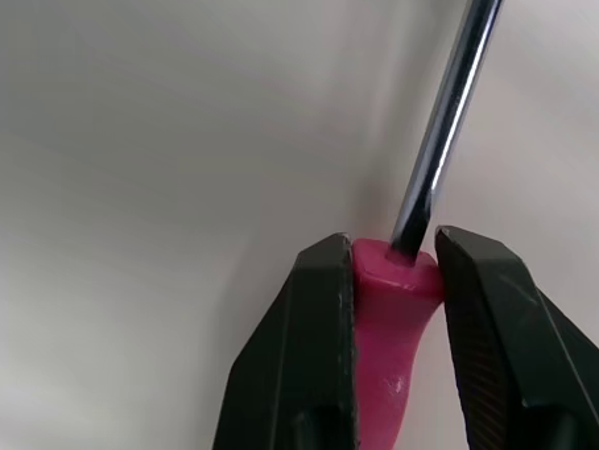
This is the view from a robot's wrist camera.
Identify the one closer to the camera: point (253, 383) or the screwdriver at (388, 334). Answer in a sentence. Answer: It looks like point (253, 383) is nearer.
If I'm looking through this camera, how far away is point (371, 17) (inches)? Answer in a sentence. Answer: I'd estimate 3.8 inches.
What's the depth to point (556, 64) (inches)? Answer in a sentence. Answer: The camera is 3.7 inches from point (556, 64).
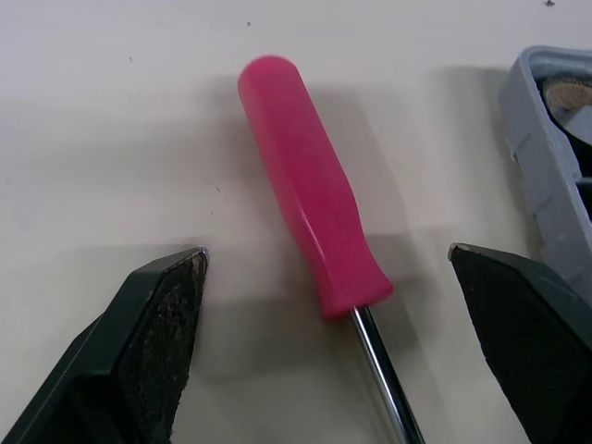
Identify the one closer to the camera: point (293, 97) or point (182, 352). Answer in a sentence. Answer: It looks like point (182, 352) is nearer.
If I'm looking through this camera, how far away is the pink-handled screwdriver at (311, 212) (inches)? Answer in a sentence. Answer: I'd estimate 3.9 inches.
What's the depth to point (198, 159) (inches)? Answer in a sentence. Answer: The camera is 4.8 inches from point (198, 159).
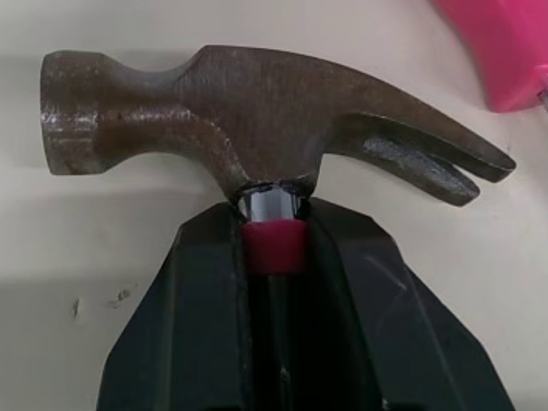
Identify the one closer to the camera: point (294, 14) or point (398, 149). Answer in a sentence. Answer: It looks like point (398, 149) is nearer.
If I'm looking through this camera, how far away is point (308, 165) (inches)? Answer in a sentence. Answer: I'd estimate 3.6 inches.
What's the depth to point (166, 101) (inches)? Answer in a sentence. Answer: The camera is 3.5 inches from point (166, 101).
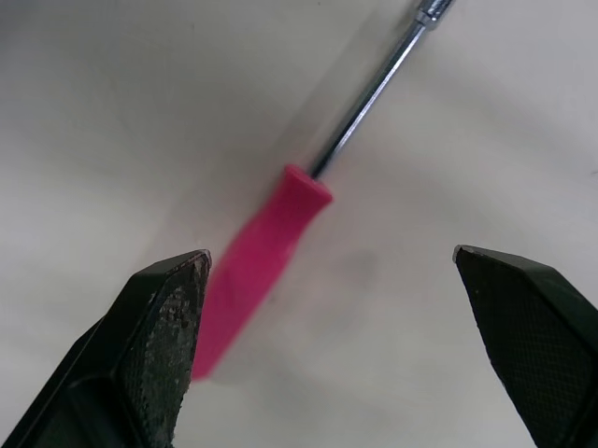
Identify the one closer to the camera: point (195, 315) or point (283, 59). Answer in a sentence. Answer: It looks like point (195, 315) is nearer.
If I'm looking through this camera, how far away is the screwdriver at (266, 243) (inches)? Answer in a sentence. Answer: I'd estimate 5.1 inches.
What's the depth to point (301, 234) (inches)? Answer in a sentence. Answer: The camera is 5.2 inches from point (301, 234).
